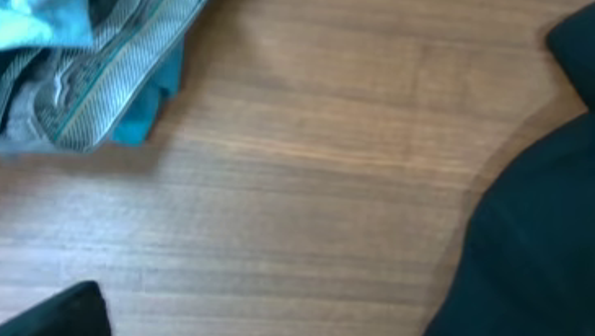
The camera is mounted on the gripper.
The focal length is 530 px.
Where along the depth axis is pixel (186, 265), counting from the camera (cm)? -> That's 34.9cm.
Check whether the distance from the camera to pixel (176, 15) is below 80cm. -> yes
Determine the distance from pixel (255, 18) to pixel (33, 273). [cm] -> About 21.3cm apart.
